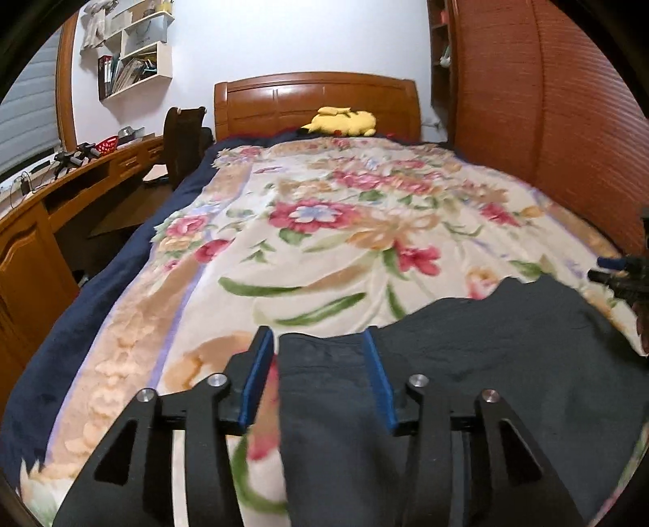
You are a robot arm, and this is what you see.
Of the point at (x=280, y=219) and the dark garment located at (x=507, y=357), the lower depth value goes to the dark garment located at (x=507, y=357).
From the viewpoint of this photo, the point at (x=269, y=103) is 51.4 inches away.
The z-distance from the camera to the point at (x=276, y=63) is 47.5 inches.
